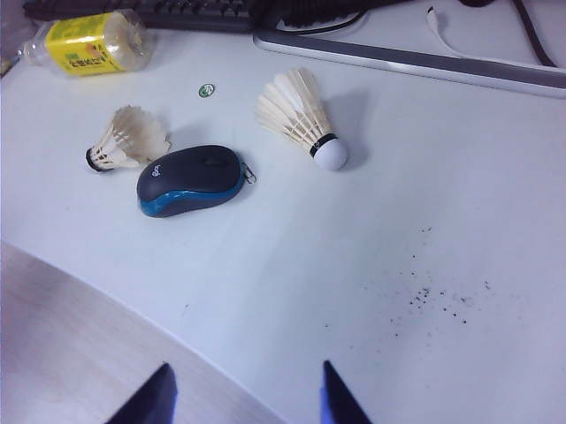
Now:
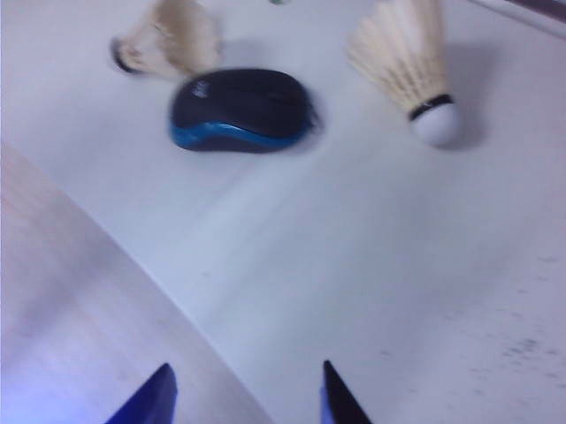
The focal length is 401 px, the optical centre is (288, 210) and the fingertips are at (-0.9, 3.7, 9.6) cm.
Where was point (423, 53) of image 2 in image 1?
[305, 110]
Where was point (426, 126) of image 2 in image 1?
[323, 159]
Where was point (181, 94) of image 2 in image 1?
[144, 177]
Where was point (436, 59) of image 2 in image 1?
[316, 112]
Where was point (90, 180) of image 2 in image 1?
[85, 257]
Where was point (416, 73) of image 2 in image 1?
[305, 125]
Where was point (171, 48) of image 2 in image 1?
[130, 146]
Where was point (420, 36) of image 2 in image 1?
[300, 99]
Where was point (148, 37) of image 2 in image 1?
[110, 142]
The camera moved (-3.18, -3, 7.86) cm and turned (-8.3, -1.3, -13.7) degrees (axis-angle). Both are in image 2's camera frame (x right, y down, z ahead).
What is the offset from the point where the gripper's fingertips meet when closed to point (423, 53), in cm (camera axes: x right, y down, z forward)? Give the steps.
Match in image 1: (305, 110)
Lens distortion: small
Without the rotation = (305, 110) rotated by (8.3, 1.3, 13.7) degrees = (347, 54)
Disparity in x = 347 − 423 = -76 px
Pixels from centre = 347 − 288 = 59 px
Depth = (focal length × move right − pixels from centre × move ahead) ÷ disparity = (401 × (-3.18) − 59 × 7.86) ÷ (-76) = (-1275.18 − 463.74) ÷ (-76) = -1738.92 ÷ (-76) = 22.9 cm
Right of the camera = (x − centre x) × depth ÷ focal length = (423 − 288) × 22.9 ÷ 401 = 7.7 cm
Down from the camera = (y − centre y) × depth ÷ focal length = (53 − 210) × 22.9 ÷ 401 = -9.0 cm
Offset = (right, down, depth) − fingertips = (7.7, -9.0, 22.9) − (-0.9, 3.7, 9.6) = (8.6, -12.7, 13.3) cm
Would the fingertips close on that exact spot? no
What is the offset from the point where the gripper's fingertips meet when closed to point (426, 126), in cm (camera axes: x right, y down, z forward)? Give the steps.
Match in image 1: (323, 159)
Lens distortion: small
Without the rotation = (323, 159) rotated by (8.3, 1.3, 13.7) degrees = (352, 110)
Disparity in x = 352 − 426 = -74 px
Pixels from centre = 352 − 288 = 64 px
Depth = (focal length × move right − pixels from centre × move ahead) ÷ disparity = (401 × (-3.18) − 64 × 7.86) ÷ (-74) = (-1275.18 − 503.04) ÷ (-74) = -1778.22 ÷ (-74) = 24.0 cm
Right of the camera = (x − centre x) × depth ÷ focal length = (426 − 288) × 24.0 ÷ 401 = 8.3 cm
Down from the camera = (y − centre y) × depth ÷ focal length = (126 − 210) × 24.0 ÷ 401 = -5.0 cm
Offset = (right, down, depth) − fingertips = (8.3, -5.0, 24.0) − (-0.9, 3.7, 9.6) = (9.2, -8.7, 14.4) cm
Would the fingertips close on that exact spot? no
